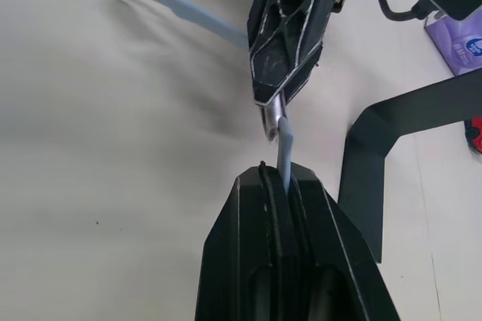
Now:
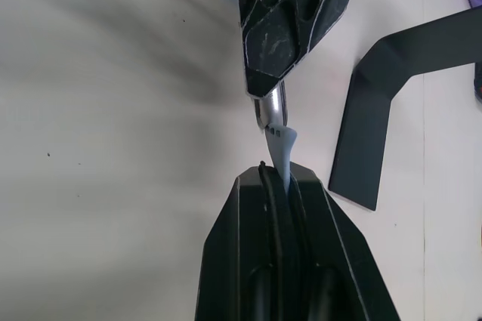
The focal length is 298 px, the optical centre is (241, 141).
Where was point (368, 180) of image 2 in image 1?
[370, 233]
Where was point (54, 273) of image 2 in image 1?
out of view
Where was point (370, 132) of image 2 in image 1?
[368, 188]
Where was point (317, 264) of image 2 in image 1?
on the gripper
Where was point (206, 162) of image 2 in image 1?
hidden
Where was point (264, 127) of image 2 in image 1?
on the gripper
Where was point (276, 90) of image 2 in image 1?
moved
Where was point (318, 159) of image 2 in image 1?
hidden
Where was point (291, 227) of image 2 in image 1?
on the gripper
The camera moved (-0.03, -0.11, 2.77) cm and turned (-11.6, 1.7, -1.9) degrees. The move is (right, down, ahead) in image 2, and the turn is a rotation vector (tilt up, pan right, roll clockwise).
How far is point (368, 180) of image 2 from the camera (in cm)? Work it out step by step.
In image 1: (370, 233)
Lens distortion: small
Without the rotation = (370, 233) rotated by (11.6, -1.7, 1.9) degrees = (353, 173)
Shift in x = 353 - 368 = -15 px
Pixels from centre = 353 - 241 = 112 px
Depth = (focal length * move right - pixels from centre * move ahead) / shift = (298 * (-0.03) - 112 * 2.77) / (-15) = (-8.94 - 310.24) / (-15) = -319.18 / (-15) = 21.3 cm
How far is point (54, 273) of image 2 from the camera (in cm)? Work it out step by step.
In image 1: out of view, so can't triangulate
Depth ~ 10.1 cm
